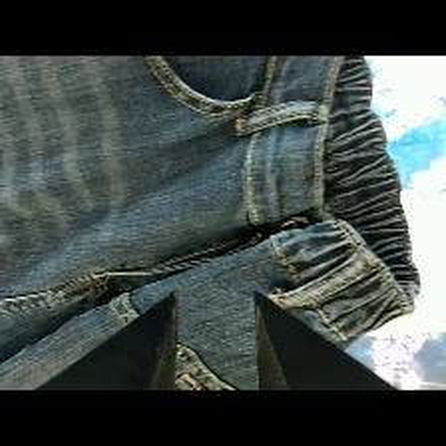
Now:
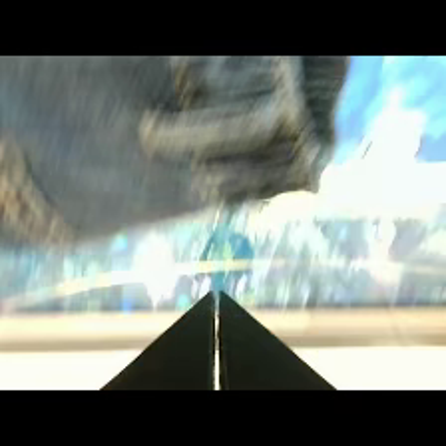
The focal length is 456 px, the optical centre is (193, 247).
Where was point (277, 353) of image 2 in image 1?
on the gripper
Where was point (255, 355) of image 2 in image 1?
on the gripper
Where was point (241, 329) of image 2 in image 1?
on the gripper
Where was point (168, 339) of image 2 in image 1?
on the gripper
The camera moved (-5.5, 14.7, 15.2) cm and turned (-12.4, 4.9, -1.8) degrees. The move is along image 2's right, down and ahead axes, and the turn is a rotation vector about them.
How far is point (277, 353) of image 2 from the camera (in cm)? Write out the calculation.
Same point in image 1: it moves with the camera, so can't triangulate
Estimated depth ≈ 11.7 cm
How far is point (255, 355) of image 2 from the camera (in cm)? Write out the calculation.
Same point in image 1: it moves with the camera, so can't triangulate
Estimated depth ≈ 11.5 cm
